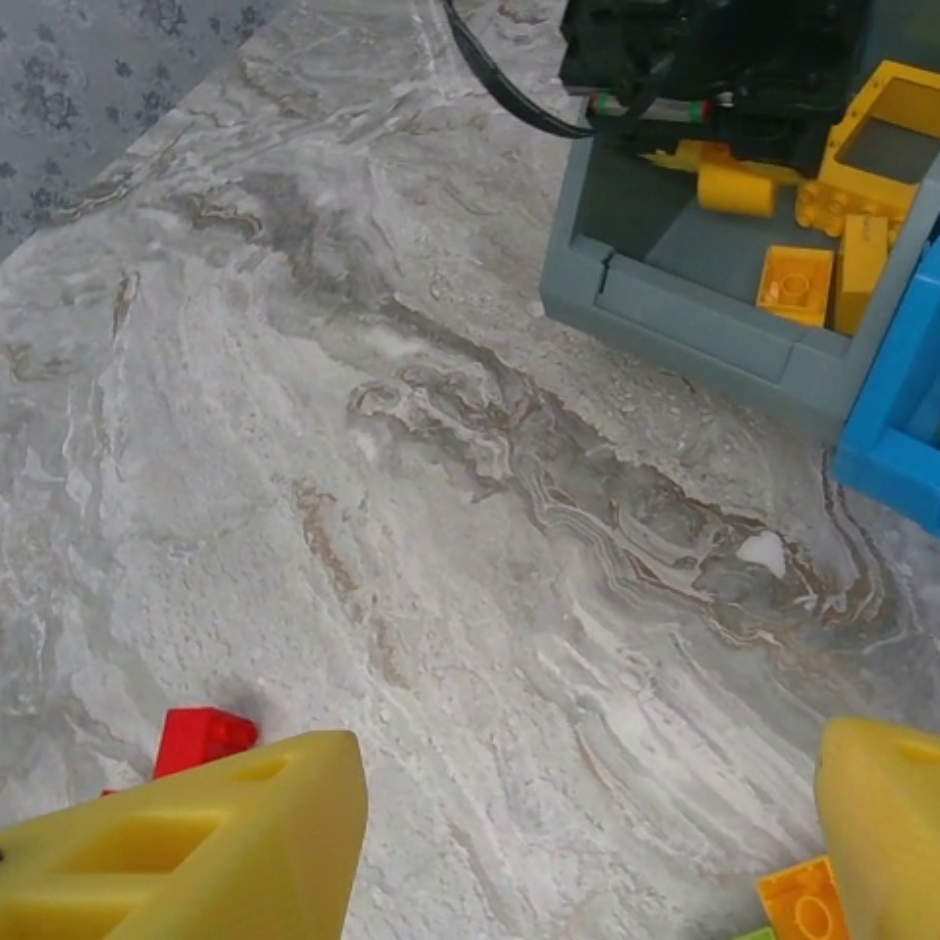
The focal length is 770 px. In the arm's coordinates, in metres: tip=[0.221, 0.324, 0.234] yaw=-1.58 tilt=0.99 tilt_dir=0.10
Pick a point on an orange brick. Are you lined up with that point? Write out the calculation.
Orange brick: pixel (813, 907)
Where the gripper would land if lowered vertically: (689, 869)
Gap right in the image ≈ 0.040 m
Gap up in the image ≈ -0.014 m
Image right, in the arm's axes = (cos(yaw), sin(yaw)) = (cos(-1.58), sin(-1.58)) = (-0.009, -1.000)
Image up, in the arm's axes = (-sin(yaw), cos(yaw)) = (1.000, -0.009)
Move = gap right * image right + gap up * image up = 0.040 * (-0.009, -1.000) + (-0.014) * (1.000, -0.009) = (-0.014, -0.040) m
New position = tip + move = (0.221, 0.324) + (-0.014, -0.040) = (0.207, 0.284) m
Distance to move = sqrt((-0.014)^2 + (-0.040)^2) = 0.042 m
Lined up (within 0.02 m)? 0.042 >= 0.02, so no
